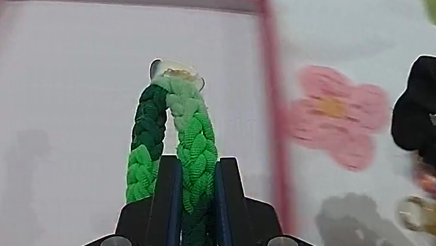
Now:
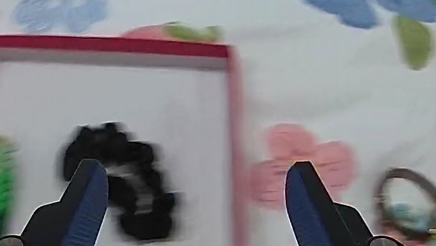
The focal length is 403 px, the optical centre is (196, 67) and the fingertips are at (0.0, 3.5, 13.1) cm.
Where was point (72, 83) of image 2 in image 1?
[97, 19]
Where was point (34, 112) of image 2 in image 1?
[55, 46]
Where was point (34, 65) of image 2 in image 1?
[55, 3]
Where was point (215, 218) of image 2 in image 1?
[254, 152]
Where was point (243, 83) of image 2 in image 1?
[277, 22]
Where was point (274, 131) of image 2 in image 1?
[307, 71]
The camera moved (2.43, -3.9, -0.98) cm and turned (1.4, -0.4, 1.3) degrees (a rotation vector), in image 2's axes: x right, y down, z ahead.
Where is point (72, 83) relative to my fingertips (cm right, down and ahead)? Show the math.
Same point in image 1: (97, 19)
Lens distortion: small
Corrected for the turn = (97, 19) rotated by (-1.4, 0.4, -1.3) degrees = (99, 31)
Disparity in y = 31 - 83 = -52 px
Pixels from centre = 31 - 67 = -36 px
Depth = (focal length × move down - pixels from centre × move ahead) / disparity = (403 × (-3.9) - (-36) × (-0.98)) / (-52) = (-1571.7 - 35.28) / (-52) = -1606.98 / (-52) = 30.9 cm
Right of the camera ≈ -9.9 cm
Down from the camera ≈ 1.3 cm
Offset = (right, down, depth) - fingertips = (-9.9, 1.3, 30.9) - (0.0, 3.5, 13.1) = (-9.9, -2.2, 17.8) cm
Would the fingertips close on that exact spot? no
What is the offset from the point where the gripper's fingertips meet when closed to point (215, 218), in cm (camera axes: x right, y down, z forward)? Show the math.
Same point in image 1: (254, 152)
Lens distortion: too large to triangulate
Estimated depth ≈ 24.5 cm
Right of the camera ≈ 1.2 cm
Down from the camera ≈ 9.6 cm
Offset = (right, down, depth) - fingertips = (1.2, 9.6, 24.5) - (0.0, 3.5, 13.1) = (1.2, 6.1, 11.4) cm
Would the fingertips close on that exact spot? no
